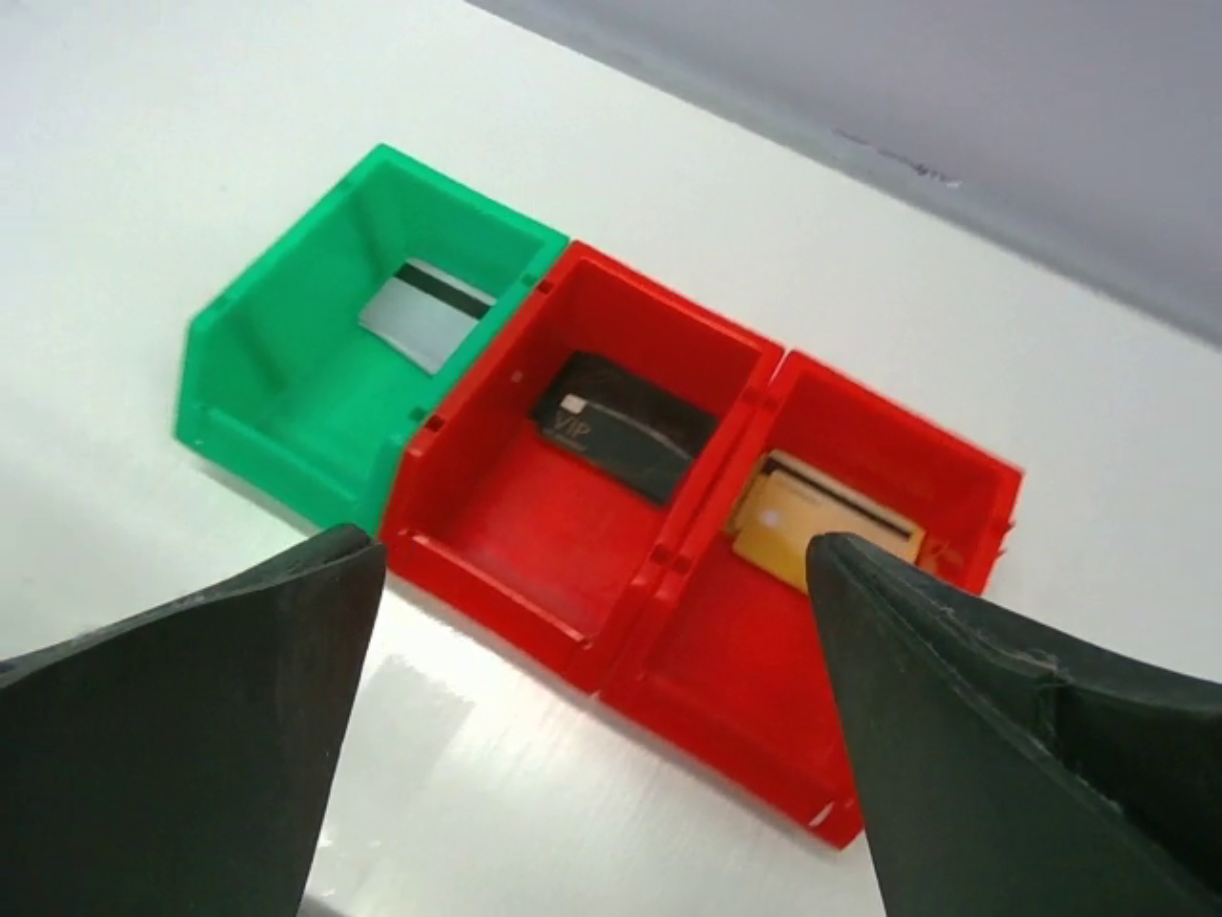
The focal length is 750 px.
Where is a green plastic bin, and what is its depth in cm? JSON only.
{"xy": [298, 400], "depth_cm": 40.7}
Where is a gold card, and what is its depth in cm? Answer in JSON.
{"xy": [791, 505], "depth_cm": 38.9}
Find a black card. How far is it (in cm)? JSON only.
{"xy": [625, 425], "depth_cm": 41.0}
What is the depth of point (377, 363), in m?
0.423
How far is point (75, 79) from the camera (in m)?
0.514
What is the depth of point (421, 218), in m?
0.412
